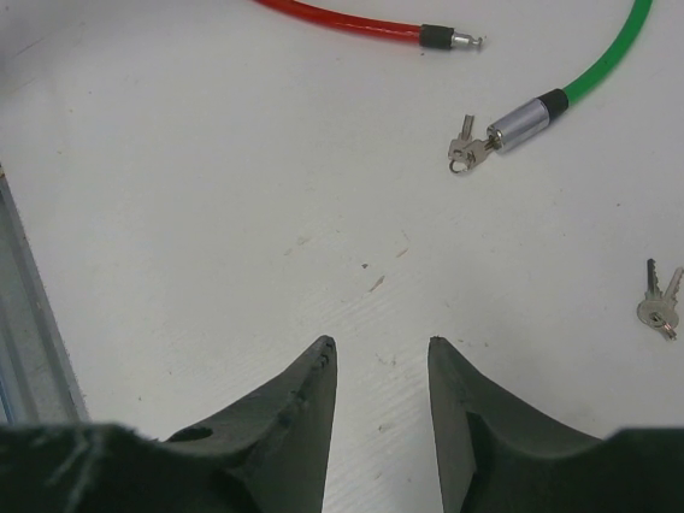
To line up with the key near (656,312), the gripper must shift right.
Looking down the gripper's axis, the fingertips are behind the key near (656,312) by 0.096 meters.
